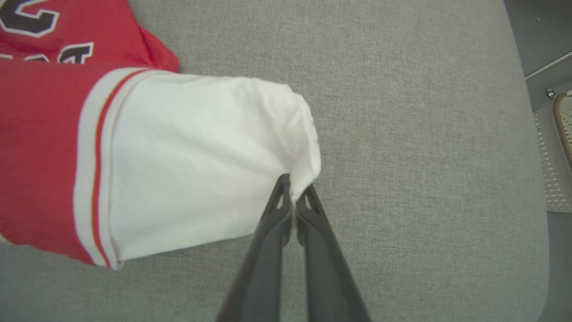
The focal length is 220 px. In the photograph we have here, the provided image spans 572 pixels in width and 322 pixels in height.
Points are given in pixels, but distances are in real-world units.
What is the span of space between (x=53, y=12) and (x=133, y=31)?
68 millimetres

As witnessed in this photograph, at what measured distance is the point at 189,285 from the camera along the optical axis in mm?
150

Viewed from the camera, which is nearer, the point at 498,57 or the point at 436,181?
the point at 436,181

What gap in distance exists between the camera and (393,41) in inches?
7.91

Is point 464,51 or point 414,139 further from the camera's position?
point 464,51

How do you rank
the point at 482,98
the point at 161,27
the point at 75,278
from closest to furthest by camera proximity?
the point at 75,278 < the point at 161,27 < the point at 482,98

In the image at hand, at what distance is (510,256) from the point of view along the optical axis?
172 mm

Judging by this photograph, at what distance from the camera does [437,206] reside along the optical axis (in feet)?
0.56

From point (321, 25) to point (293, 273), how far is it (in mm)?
207

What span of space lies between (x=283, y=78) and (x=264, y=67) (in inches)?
0.73

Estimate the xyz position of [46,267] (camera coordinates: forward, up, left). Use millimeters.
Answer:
(145, -76, 171)

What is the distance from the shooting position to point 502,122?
0.20 m

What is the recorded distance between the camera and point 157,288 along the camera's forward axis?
0.487 feet

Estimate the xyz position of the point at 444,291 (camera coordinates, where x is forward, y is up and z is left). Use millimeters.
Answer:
(163, -101, -122)

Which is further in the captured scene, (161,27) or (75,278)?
(161,27)

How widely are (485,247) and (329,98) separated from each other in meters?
0.18

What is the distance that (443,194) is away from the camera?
6.84 inches

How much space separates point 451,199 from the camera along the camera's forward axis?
0.17m

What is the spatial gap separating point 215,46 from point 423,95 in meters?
0.18

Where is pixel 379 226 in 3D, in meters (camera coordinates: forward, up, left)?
(0.165, -0.050, -0.071)

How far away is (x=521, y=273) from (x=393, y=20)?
250mm

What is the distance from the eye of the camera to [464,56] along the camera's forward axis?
0.21 meters

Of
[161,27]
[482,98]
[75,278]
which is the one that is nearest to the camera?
[75,278]
